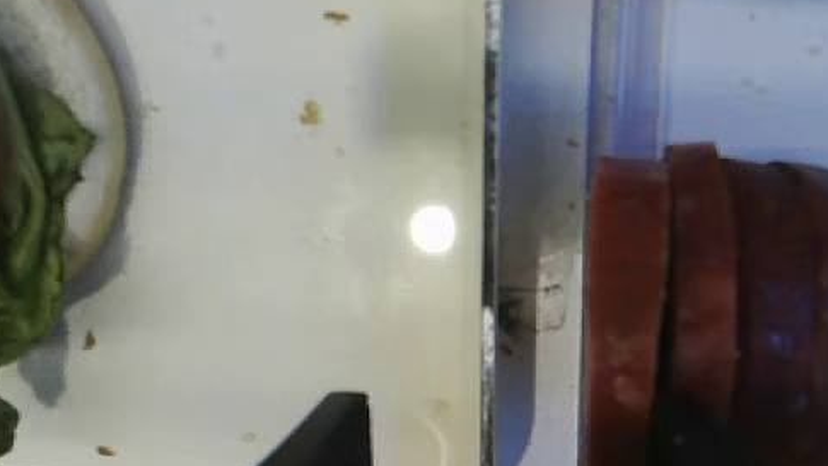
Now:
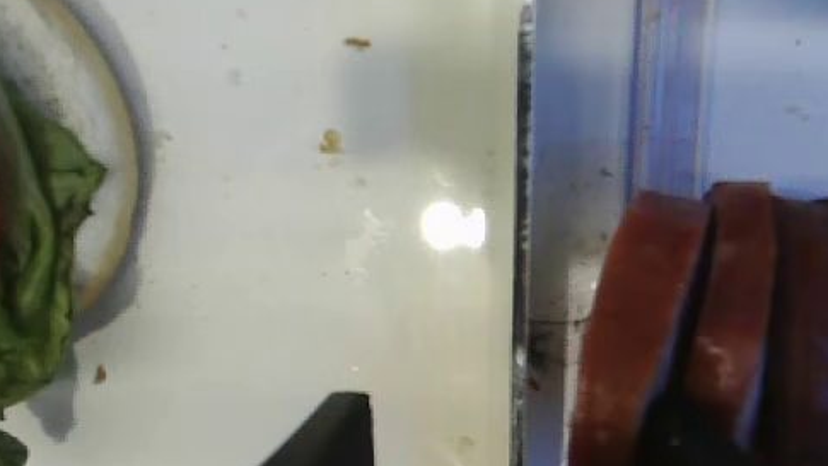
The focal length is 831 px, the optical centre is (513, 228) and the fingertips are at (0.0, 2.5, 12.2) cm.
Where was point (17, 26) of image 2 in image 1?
out of view
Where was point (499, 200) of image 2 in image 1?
[469, 168]
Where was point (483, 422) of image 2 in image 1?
[458, 386]
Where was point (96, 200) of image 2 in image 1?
[85, 166]
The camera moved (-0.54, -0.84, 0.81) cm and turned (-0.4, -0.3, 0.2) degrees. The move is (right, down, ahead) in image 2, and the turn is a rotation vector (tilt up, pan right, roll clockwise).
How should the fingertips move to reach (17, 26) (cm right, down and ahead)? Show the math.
In image 1: out of view, so can't triangulate
Depth ≈ 16.3 cm
Right of the camera = (x - centre x) * depth / focal length = (17 - 513) * 16.3 / 831 = -9.7 cm
Down from the camera = (y - centre y) * depth / focal length = (26 - 228) * 16.3 / 831 = -4.0 cm
From the fingertips = (right, down, depth) - fingertips = (-9.7, -4.0, 16.3) - (0.0, 2.5, 12.2) = (-9.7, -6.5, 4.1) cm
Between the fingers? no
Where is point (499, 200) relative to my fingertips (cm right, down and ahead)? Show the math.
In image 1: (469, 168)
Lens distortion: small
With the camera's turn undone = (469, 168) rotated by (0.4, 0.3, -0.2) degrees = (473, 162)
Disparity in y = 162 - 200 = -38 px
Pixels from centre = 162 - 228 = -66 px
Depth = (focal length * move down - pixels from centre * move ahead) / disparity = (831 * (-0.84) - (-66) * 0.81) / (-38) = (-698.04 - (-53.46)) / (-38) = -644.58 / (-38) = 17.0 cm
Right of the camera = (x - centre x) * depth / focal length = (499 - 513) * 17.0 / 831 = -0.3 cm
Down from the camera = (y - centre y) * depth / focal length = (200 - 228) * 17.0 / 831 = -0.6 cm
From the fingertips = (right, down, depth) - fingertips = (-0.3, -0.6, 17.0) - (0.0, 2.5, 12.2) = (-0.3, -3.1, 4.8) cm
Between the fingers? no
